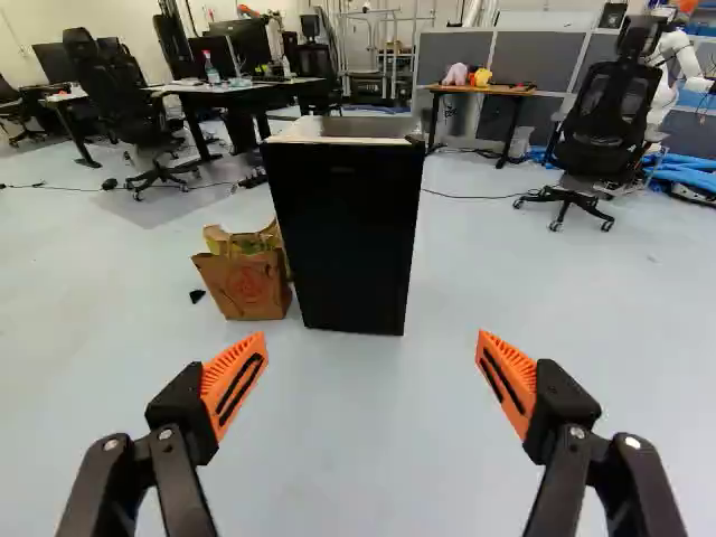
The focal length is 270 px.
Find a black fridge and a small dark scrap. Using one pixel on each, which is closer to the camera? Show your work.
Black fridge: at (345, 235), depth ≈ 86.1 cm
Small dark scrap: at (198, 297), depth ≈ 135.5 cm
Compare the depths: 86.1 < 135.5
Closer to the camera: black fridge
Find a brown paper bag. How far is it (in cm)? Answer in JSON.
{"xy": [241, 285], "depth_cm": 116.3}
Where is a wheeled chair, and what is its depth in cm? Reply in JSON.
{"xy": [118, 106], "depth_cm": 171.3}
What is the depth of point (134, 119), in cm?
183.7
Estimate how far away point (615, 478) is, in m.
0.097
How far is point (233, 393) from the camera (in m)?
0.140
